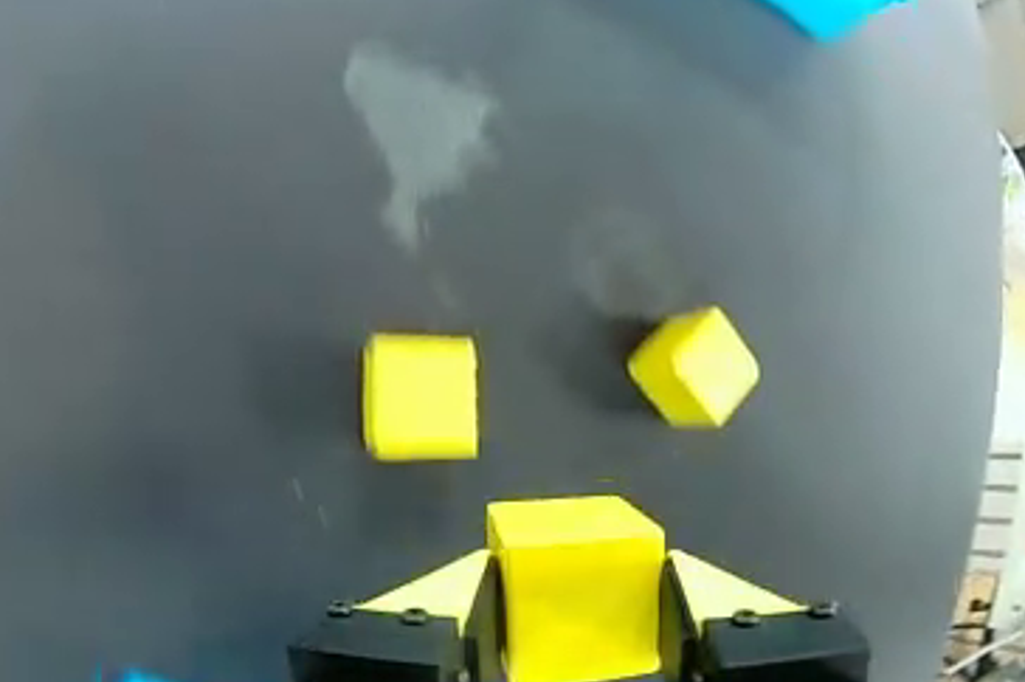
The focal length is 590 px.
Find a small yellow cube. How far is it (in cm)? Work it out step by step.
Position in the image: (694, 367)
Edges: (654, 405), (738, 335)
Size in pixels = sqrt((738 - 654)**2 + (405 - 335)**2) = 109 px
True size ~ 4.1 cm
Distance = focal length * true size / size in pixels = 590 * 4.1 / 109 = 22.2 cm
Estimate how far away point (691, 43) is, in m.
0.27
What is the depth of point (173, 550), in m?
0.14
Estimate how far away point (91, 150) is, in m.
0.14
